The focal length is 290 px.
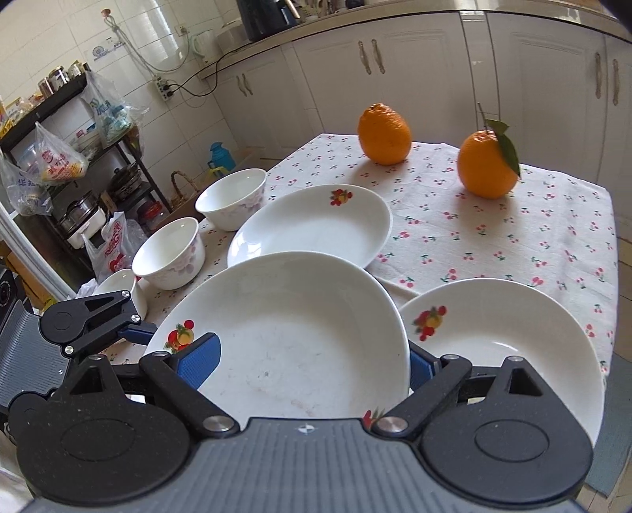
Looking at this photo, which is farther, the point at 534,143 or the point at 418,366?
the point at 534,143

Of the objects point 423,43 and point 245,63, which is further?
point 245,63

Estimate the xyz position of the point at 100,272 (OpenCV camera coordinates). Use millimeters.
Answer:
(-979, 6, 1151)

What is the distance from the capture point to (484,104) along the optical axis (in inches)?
28.32

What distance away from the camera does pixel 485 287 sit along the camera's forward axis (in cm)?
19.5

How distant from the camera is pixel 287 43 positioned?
3.342 ft

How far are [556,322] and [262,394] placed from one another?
207 mm

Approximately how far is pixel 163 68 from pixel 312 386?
1.983m

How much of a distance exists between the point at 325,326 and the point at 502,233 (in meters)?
0.234

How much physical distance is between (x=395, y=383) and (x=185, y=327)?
5.54 inches

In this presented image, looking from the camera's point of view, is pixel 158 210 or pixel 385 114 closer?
pixel 385 114

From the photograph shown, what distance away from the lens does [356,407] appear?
12.8cm

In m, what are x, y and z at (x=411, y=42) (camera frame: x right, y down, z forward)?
(0.351, -0.768, 0.717)

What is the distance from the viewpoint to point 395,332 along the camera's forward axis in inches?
4.81

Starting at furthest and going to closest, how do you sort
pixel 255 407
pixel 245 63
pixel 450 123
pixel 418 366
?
pixel 245 63 → pixel 450 123 → pixel 255 407 → pixel 418 366

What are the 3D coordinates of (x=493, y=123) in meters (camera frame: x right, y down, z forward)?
(0.191, -0.151, 0.229)

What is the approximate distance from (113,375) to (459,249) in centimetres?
29.6

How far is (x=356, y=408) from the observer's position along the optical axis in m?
0.127

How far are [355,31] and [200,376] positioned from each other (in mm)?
1178

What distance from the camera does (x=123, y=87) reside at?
1231 millimetres

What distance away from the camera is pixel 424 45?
700 millimetres

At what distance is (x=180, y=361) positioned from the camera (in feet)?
0.321

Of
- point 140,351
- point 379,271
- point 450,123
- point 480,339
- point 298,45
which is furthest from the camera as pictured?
point 298,45
